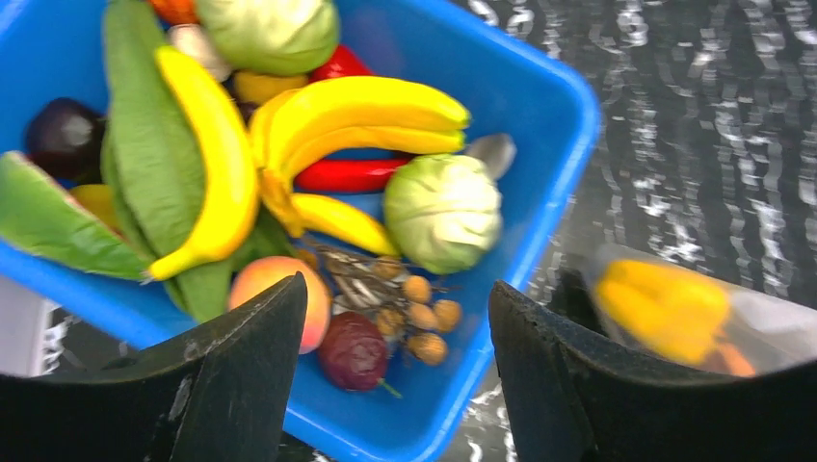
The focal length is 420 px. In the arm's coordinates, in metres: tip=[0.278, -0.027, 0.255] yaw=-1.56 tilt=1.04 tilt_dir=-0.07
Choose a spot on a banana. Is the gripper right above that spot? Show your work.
Banana: at (332, 218)
Where the gripper would land: (368, 296)
Offset right in the picture ≈ -0.030 m
Offset up in the picture ≈ 0.066 m
Picture right, in the arm's axes = (cos(yaw), sin(yaw)) = (cos(-1.56), sin(-1.56)) = (0.011, -1.000)
Picture up, in the arm's axes = (-sin(yaw), cos(yaw)) = (1.000, 0.011)
Move = offset right × picture right + offset up × picture up = -0.030 × (0.011, -1.000) + 0.066 × (1.000, 0.011) = (0.066, 0.031) m
New position = tip + move = (0.278, -0.027) + (0.066, 0.031) = (0.344, 0.004) m
Distance to move = √(0.066² + 0.031²) = 0.073 m
Lined up (within 0.02 m)? 0.073 ≥ 0.02, so no
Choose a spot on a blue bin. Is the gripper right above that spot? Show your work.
Blue bin: at (421, 42)
Where the gripper would land: (368, 296)
Offset right in the picture ≈ 0.036 m
Offset up in the picture ≈ 0.199 m
Picture right, in the arm's axes = (cos(yaw), sin(yaw)) = (cos(-1.56), sin(-1.56)) = (0.011, -1.000)
Picture up, in the arm's axes = (-sin(yaw), cos(yaw)) = (1.000, 0.011)
Move = offset right × picture right + offset up × picture up = 0.036 × (0.011, -1.000) + 0.199 × (1.000, 0.011) = (0.199, -0.034) m
New position = tip + move = (0.278, -0.027) + (0.199, -0.034) = (0.477, -0.061) m
Distance to move = √(0.199² + (-0.034)²) = 0.202 m
Lined up (within 0.02 m)? 0.202 ≥ 0.02, so no
